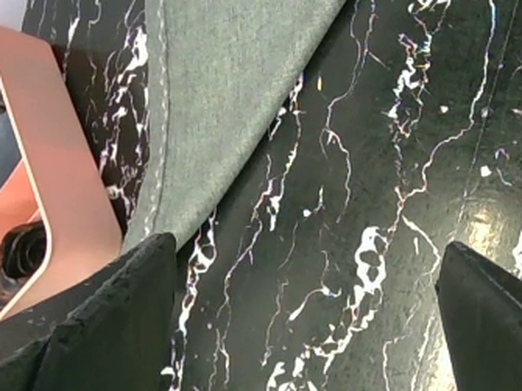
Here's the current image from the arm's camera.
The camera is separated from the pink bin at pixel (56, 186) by 53.8 centimeters.
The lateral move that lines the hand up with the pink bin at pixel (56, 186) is 21.9 centimeters to the left.
